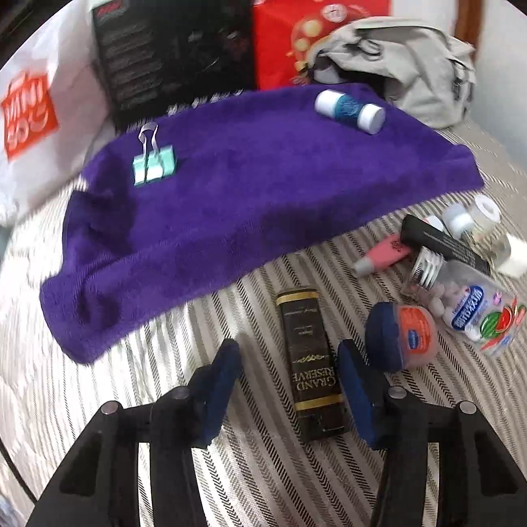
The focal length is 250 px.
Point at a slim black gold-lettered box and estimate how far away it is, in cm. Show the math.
Position in the image: (311, 363)
Opposite edges: (288, 367), (334, 359)
Size in pixels = sqrt((334 - 288)^2 + (367 - 359)^2) = 47 px
Actual size ≈ 2.2 cm
Distance from the camera = focal length * actual size / size in pixels = 250 * 2.2 / 47 = 11.7 cm
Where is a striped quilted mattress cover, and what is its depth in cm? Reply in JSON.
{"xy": [257, 476], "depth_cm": 9.2}
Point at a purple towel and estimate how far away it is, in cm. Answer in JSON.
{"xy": [270, 178], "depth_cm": 18.9}
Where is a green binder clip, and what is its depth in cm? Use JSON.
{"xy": [155, 165], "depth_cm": 18.8}
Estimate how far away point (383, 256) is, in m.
0.143
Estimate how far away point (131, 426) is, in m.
0.061
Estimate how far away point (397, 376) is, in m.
0.117
